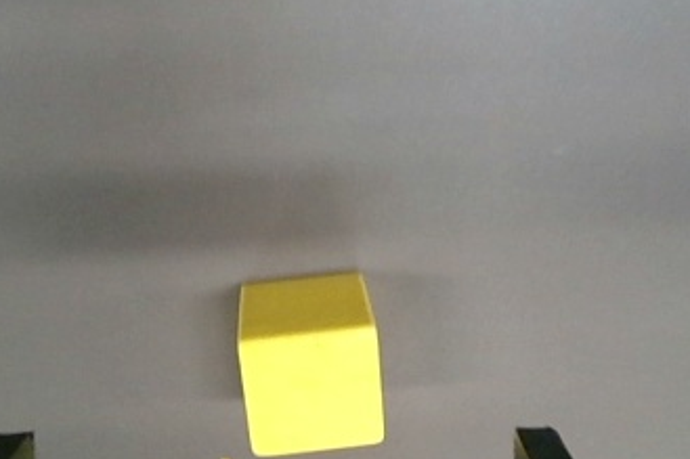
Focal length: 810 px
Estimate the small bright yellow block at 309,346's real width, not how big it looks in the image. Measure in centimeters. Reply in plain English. The small bright yellow block at 309,346 is roughly 4.9 cm across.
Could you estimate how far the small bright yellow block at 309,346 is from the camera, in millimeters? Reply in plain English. Seen from the camera, the small bright yellow block at 309,346 lies at a depth of 290 mm.
